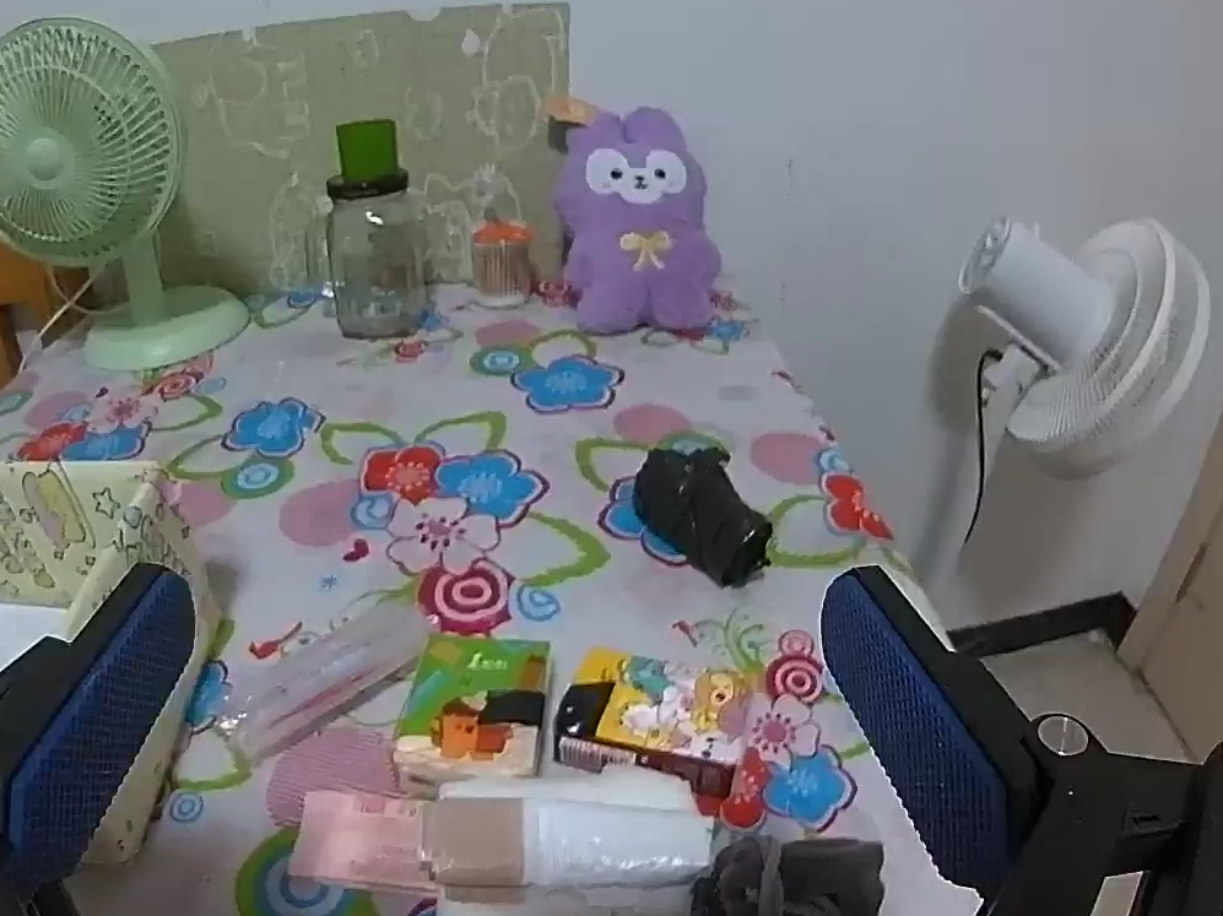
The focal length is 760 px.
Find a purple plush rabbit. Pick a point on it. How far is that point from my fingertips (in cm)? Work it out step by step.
Where the fingertips would meet: at (513, 563), depth ≈ 12.9 cm
Purple plush rabbit: at (637, 228), depth ≈ 63.8 cm
Ahead = object depth - fingertip depth = 63.8 - 12.9 = 50.9 cm
Right of the fingertips ≈ 11.1 cm
Down from the fingertips ≈ -14.6 cm
Total distance = sqrt(ahead^2 + right^2 + down^2) = sqrt(50.9^2 + 11.1^2 + (-14.6)^2) = 54.1 cm
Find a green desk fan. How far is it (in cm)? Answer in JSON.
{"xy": [72, 179], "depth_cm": 52.1}
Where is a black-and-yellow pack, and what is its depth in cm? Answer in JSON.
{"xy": [661, 713], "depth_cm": 26.7}
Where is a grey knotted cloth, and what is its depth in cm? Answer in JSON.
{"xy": [784, 884], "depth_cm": 17.4}
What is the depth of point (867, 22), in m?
0.666
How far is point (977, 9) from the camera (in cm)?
64.9
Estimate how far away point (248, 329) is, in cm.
70.9
